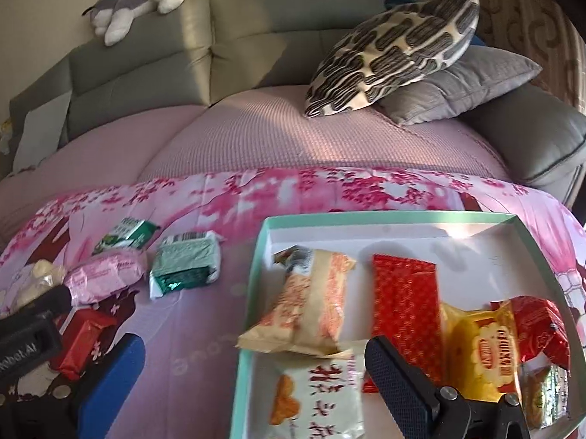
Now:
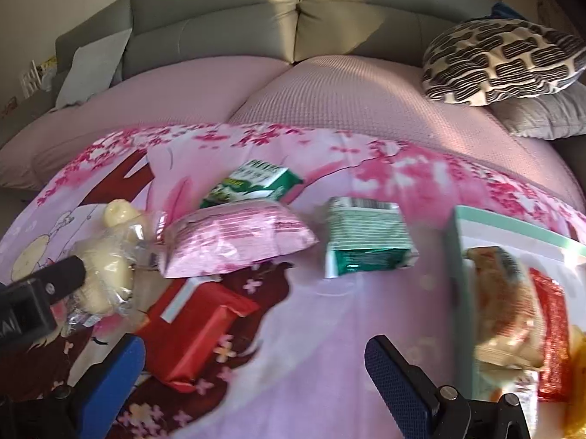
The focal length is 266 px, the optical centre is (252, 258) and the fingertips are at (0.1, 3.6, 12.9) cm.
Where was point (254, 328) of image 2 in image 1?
[112, 336]
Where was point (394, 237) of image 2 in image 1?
[197, 259]
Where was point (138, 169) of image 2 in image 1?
[61, 234]
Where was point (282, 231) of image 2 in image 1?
[122, 268]
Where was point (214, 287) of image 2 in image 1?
[86, 311]
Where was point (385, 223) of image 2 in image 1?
[193, 250]
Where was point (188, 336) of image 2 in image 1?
[70, 341]
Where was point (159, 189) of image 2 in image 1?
[72, 248]
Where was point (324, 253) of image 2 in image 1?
[149, 279]
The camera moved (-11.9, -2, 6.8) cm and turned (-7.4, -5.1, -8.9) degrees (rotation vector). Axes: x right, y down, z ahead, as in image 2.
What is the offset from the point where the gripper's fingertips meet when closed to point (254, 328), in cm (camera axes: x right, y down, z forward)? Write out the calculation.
Match in image 1: (112, 336)
Lens distortion: too large to triangulate
Estimated depth ~ 16.3 cm
Right of the camera = (x - centre x) * depth / focal length = (254 - 252) * 16.3 / 266 = 0.1 cm
Down from the camera = (y - centre y) * depth / focal length = (328 - 258) * 16.3 / 266 = 4.3 cm
Offset = (right, down, depth) - fingertips = (0.1, 4.3, 16.3) - (0.1, 3.6, 12.9) = (0.0, 0.7, 3.4) cm
Is that point where the fingertips would close? no
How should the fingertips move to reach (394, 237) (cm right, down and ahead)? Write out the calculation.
Match in image 1: (197, 259)
Lens distortion: too large to triangulate
Estimated depth ~ 15.8 cm
Right of the camera ~ 9.4 cm
Down from the camera ~ -1.4 cm
Offset = (right, down, depth) - fingertips = (9.4, -1.4, 15.8) - (0.1, 3.6, 12.9) = (9.3, -5.0, 2.9) cm
Is that point where the fingertips would close? no
